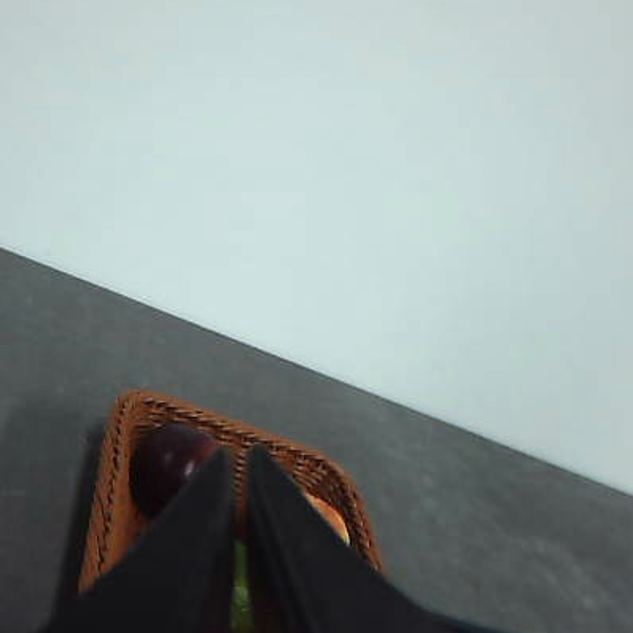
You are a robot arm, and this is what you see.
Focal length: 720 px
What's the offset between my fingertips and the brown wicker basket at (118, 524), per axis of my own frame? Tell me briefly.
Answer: Move 2.7 in left, 7.4 in down and 8.9 in forward.
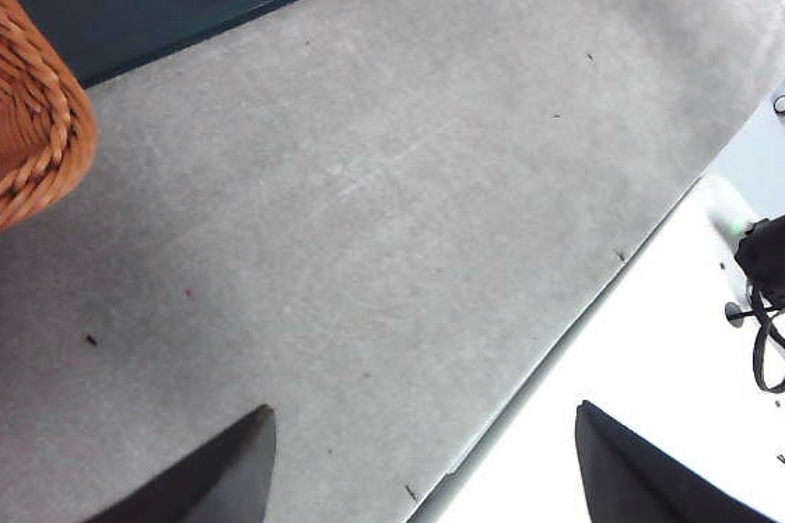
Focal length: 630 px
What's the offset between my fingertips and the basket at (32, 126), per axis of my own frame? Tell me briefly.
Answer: Move 5.6 in left, 1.5 in up and 4.9 in forward.
